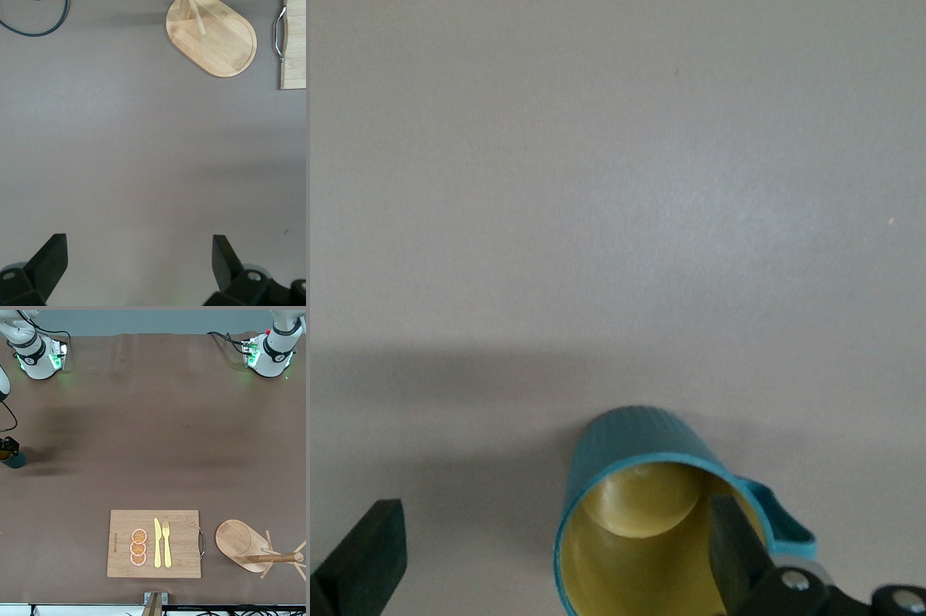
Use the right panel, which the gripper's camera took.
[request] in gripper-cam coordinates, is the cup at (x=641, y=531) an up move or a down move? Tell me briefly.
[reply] Head down to aim at the cup at (x=641, y=531).
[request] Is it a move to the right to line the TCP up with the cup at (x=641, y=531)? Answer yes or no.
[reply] yes
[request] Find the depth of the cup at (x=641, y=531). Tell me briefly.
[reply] That's 27.6 centimetres.
